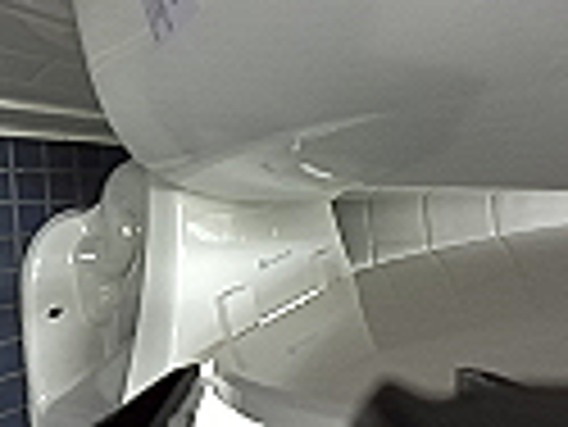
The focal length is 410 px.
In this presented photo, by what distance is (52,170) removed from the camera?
0.639m

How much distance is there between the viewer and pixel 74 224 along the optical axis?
0.627 meters

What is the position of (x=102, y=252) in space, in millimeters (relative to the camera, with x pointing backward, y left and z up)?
(-610, 283, -60)

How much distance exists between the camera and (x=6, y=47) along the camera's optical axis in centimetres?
41.0

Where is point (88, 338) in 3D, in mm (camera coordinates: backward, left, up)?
(-621, 312, -200)

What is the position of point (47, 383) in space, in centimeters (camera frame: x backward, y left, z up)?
(-56.9, 35.1, -25.3)

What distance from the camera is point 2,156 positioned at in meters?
0.585

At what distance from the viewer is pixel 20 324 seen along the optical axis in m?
0.577

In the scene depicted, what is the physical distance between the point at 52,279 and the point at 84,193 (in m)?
0.161

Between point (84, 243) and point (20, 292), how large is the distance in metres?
0.116

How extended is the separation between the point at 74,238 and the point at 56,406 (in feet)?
0.825

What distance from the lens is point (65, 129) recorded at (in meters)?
0.632

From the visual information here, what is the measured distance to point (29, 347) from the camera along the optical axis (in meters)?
0.563

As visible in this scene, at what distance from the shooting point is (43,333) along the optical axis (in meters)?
0.573

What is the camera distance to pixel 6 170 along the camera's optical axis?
58.8 cm

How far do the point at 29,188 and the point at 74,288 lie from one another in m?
0.173
